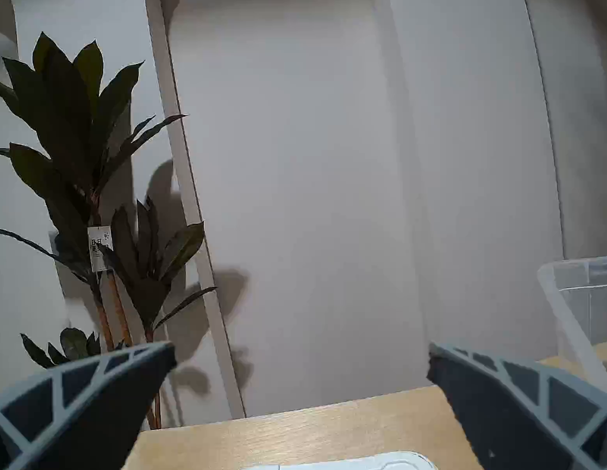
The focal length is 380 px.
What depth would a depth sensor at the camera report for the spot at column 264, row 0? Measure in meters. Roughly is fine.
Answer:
1.4 m
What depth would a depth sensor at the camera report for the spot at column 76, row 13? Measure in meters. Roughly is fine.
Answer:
1.2 m
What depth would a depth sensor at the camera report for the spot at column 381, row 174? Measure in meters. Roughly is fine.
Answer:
1.5 m
